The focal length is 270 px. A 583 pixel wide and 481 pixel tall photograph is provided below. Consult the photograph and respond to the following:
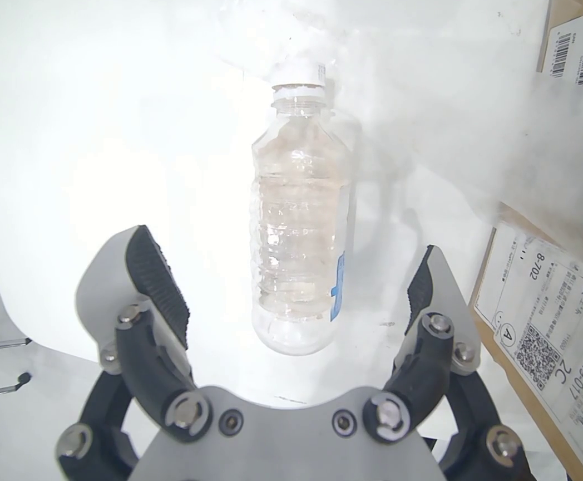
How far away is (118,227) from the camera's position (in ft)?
0.777

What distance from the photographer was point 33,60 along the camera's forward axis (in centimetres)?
18.5

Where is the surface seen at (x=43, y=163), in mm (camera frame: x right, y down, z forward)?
(-219, -67, 221)

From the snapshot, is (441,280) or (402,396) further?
(441,280)

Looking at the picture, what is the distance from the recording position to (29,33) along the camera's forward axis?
0.582 ft

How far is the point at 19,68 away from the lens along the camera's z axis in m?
0.189

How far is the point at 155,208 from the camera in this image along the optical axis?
0.736ft

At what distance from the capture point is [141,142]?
0.665 ft

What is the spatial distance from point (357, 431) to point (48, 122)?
29.6 cm

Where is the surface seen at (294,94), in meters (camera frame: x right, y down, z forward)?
(0.001, -0.073, 0.130)

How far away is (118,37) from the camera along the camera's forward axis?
174mm

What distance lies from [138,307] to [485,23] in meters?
0.234

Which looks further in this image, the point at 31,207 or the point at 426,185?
the point at 31,207

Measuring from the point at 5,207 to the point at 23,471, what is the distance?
122.01 inches

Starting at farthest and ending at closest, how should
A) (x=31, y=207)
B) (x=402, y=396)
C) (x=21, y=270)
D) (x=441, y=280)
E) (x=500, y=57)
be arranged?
(x=21, y=270) > (x=31, y=207) > (x=500, y=57) > (x=441, y=280) > (x=402, y=396)

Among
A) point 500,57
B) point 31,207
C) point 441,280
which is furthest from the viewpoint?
point 31,207

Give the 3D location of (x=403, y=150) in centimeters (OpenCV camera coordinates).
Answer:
(7.8, -6.2, 18.1)

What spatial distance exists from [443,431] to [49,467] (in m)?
2.819

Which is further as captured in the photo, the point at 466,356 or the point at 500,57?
the point at 500,57

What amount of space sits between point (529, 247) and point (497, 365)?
152mm

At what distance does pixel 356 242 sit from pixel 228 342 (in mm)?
167

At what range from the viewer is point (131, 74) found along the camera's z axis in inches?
7.21

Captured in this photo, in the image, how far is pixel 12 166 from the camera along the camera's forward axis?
22.6cm
